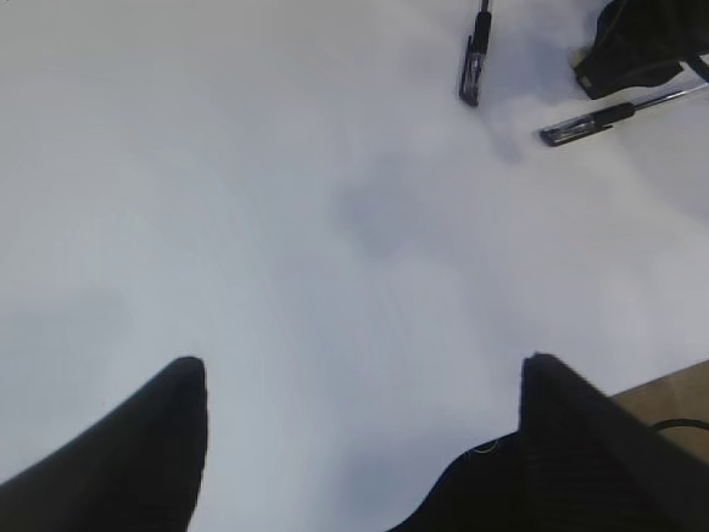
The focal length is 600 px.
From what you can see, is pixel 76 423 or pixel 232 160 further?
pixel 232 160

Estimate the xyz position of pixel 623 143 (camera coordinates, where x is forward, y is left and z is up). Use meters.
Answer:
(0.401, -0.180, 0.083)

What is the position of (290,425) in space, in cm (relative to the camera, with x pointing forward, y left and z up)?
(34.0, 3.6, -8.9)

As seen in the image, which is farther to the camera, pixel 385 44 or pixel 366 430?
pixel 385 44

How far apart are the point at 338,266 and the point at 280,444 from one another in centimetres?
10.6

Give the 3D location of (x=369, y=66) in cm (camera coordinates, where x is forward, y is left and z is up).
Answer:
(38.7, -1.0, 13.1)

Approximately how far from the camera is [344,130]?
1.236 ft

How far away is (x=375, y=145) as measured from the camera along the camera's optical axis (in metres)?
0.378

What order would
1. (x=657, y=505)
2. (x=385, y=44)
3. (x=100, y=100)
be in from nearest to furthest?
1. (x=657, y=505)
2. (x=100, y=100)
3. (x=385, y=44)

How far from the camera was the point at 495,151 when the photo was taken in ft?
1.273

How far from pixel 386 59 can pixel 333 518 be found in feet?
0.922

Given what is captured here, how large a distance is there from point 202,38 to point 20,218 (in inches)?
6.06

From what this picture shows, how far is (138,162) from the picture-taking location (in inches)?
14.02

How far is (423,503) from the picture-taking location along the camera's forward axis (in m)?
0.343

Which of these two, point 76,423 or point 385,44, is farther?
point 385,44

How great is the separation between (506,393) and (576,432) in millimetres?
276

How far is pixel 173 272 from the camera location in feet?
1.138

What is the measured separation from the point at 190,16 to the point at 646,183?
31.6 cm

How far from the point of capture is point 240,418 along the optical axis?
337 millimetres

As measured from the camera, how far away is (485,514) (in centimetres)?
34.6

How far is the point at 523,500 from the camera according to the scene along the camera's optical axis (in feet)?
1.150

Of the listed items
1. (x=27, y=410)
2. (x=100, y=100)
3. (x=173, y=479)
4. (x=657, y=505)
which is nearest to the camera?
(x=657, y=505)

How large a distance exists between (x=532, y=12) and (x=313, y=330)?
266mm
